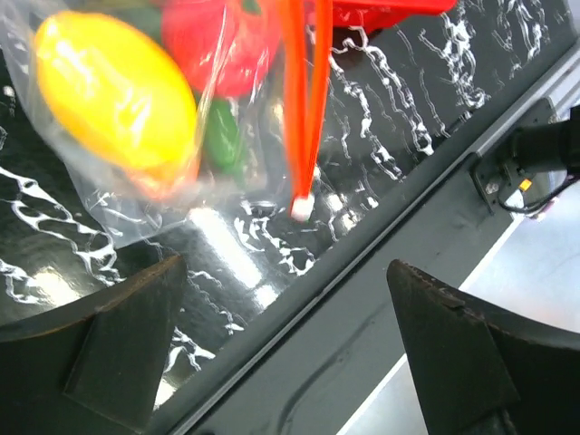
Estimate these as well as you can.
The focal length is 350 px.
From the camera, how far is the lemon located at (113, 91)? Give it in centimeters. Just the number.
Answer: 18
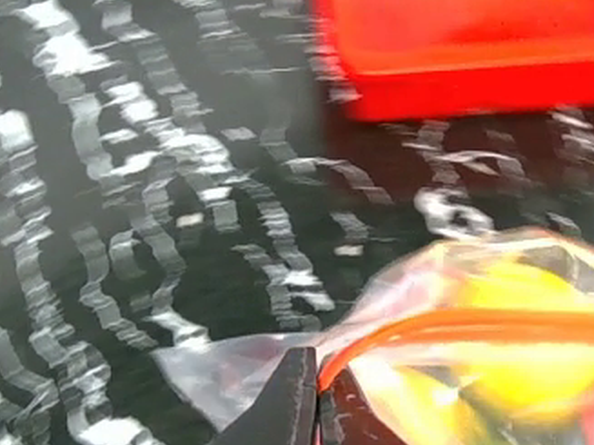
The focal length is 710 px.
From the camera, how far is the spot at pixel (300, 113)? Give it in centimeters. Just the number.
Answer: 42
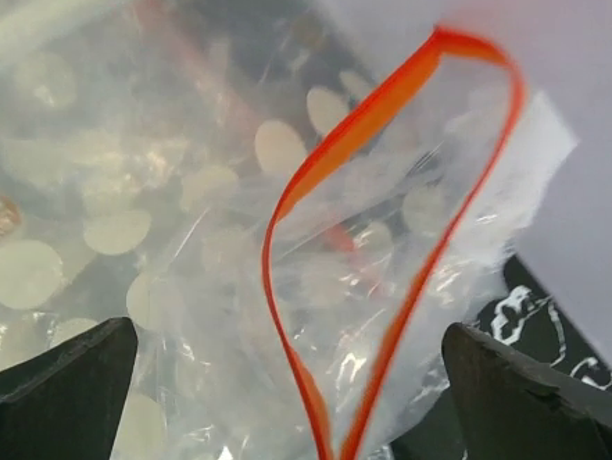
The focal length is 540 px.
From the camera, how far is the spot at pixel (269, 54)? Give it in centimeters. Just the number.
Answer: 27
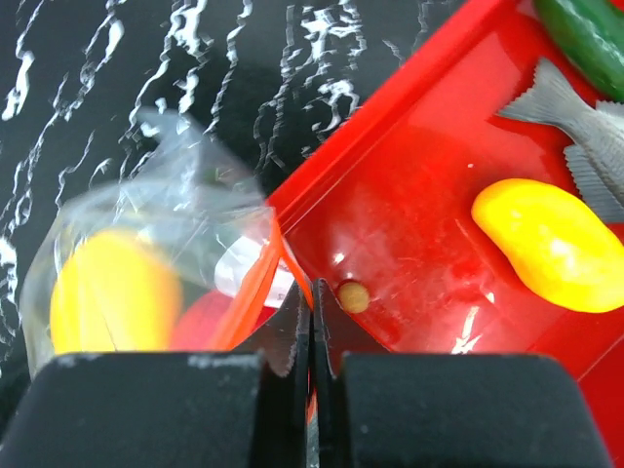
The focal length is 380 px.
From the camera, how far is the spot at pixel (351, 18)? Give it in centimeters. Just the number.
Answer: 30
